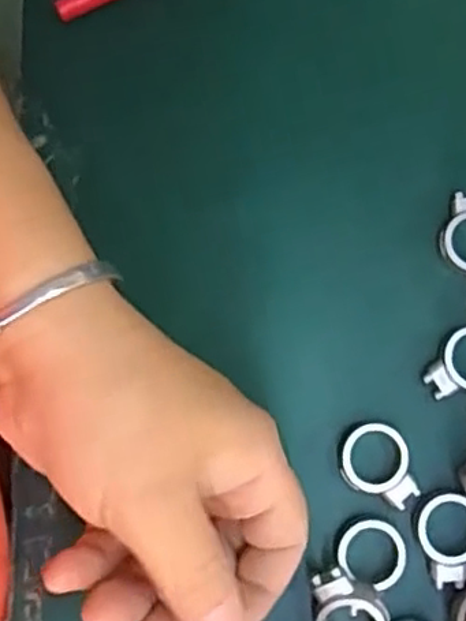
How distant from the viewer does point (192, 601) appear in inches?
8.97

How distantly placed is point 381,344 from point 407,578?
0.088 metres

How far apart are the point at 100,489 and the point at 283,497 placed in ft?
0.195

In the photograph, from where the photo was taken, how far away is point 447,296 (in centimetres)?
30.5

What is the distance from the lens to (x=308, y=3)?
12.85 inches

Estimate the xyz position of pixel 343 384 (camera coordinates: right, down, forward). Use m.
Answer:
(0.045, 0.028, 0.303)

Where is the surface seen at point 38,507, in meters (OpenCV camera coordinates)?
(-0.070, 0.072, 0.305)

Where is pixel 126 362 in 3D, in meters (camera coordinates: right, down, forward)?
(-0.029, 0.014, 0.225)

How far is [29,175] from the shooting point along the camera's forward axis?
24.7 centimetres

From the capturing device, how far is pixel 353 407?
301 mm

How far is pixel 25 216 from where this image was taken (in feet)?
0.789

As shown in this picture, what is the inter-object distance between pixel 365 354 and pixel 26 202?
14.1cm

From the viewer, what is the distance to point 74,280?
0.234 m

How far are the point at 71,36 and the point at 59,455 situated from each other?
0.620 feet

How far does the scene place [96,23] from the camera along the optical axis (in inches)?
12.97

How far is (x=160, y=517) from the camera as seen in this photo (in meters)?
0.220
